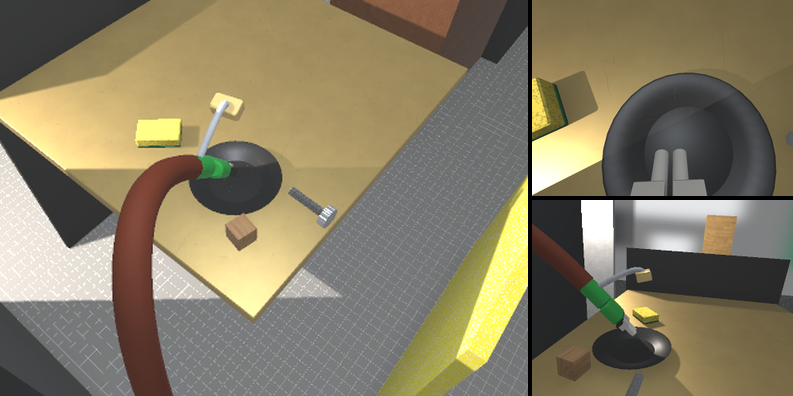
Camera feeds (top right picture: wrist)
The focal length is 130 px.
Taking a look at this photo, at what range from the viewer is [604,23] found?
234mm

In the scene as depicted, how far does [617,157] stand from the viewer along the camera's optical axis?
0.540ft

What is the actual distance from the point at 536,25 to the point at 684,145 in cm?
30.1

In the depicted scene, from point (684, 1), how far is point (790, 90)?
0.763ft

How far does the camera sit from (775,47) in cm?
20.0

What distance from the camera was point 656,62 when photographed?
209 millimetres

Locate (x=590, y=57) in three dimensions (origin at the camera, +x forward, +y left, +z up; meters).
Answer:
(0.220, 0.109, 0.063)

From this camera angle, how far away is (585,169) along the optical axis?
0.18 m

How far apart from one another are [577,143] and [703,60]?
212 mm

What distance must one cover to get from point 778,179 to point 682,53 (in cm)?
22.1

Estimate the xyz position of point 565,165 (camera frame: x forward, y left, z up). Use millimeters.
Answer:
(184, 121, -85)

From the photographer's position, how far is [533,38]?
23.5 centimetres

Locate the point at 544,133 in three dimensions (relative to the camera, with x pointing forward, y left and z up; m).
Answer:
(0.190, 0.148, -0.046)

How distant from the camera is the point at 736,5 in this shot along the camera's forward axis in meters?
0.23

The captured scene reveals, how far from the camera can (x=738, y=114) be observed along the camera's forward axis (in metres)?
0.17

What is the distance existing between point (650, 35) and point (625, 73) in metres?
0.08

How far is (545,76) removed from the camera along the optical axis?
217mm
